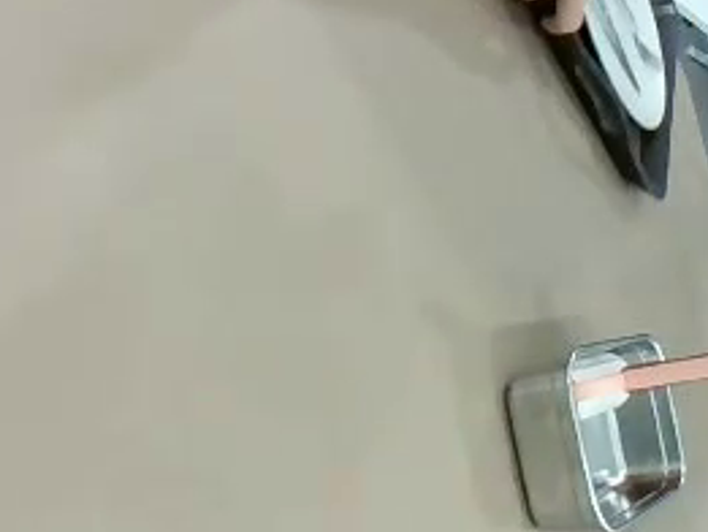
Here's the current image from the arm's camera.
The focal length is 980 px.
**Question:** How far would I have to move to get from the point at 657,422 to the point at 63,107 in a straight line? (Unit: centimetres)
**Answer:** Around 52.4 cm.

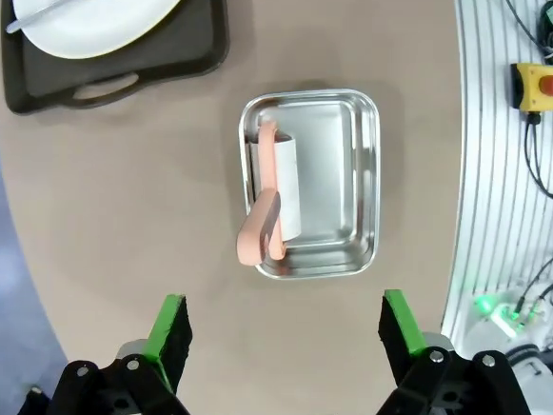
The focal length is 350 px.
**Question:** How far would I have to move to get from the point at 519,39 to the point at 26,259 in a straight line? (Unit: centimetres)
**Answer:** Around 87.2 cm.

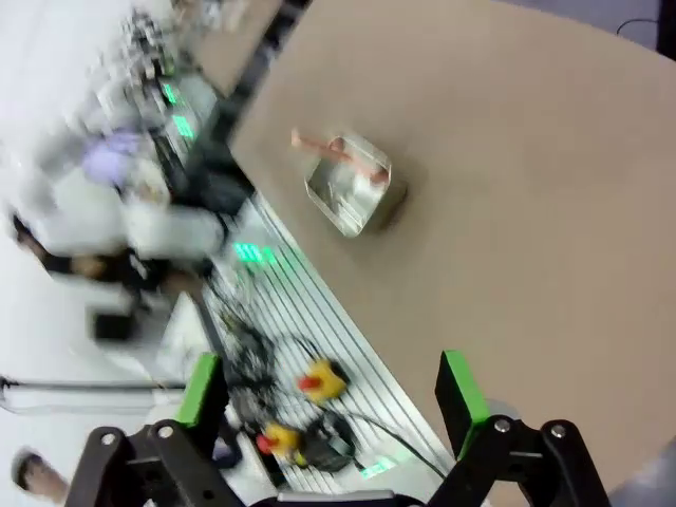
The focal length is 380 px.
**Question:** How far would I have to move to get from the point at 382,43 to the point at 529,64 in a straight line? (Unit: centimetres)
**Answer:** Around 32.4 cm.

